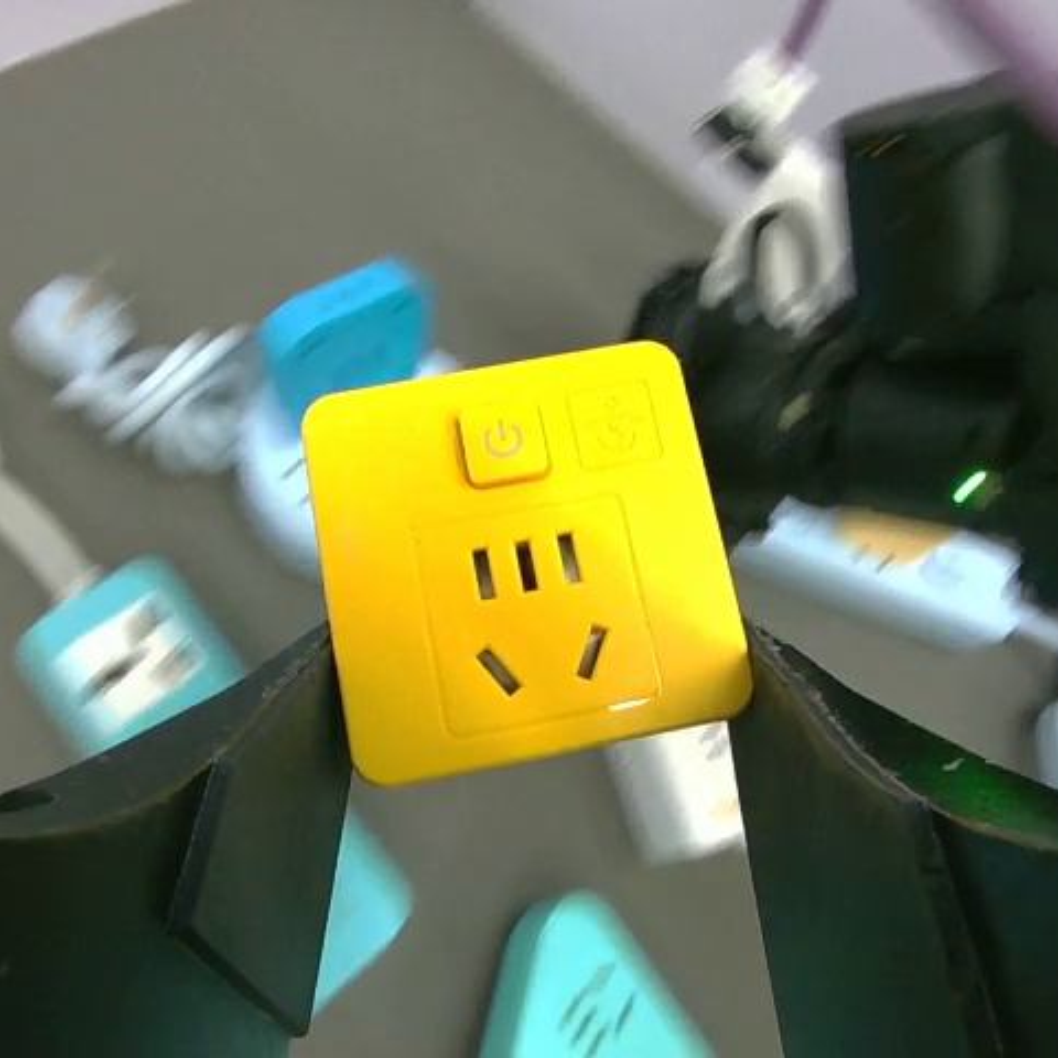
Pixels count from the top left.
Measure the width of the yellow plug at 530,583 from the image. Answer: 5.7 centimetres.
What distance separates the blue plug at 353,331 from the camera? Answer: 31.6 centimetres.
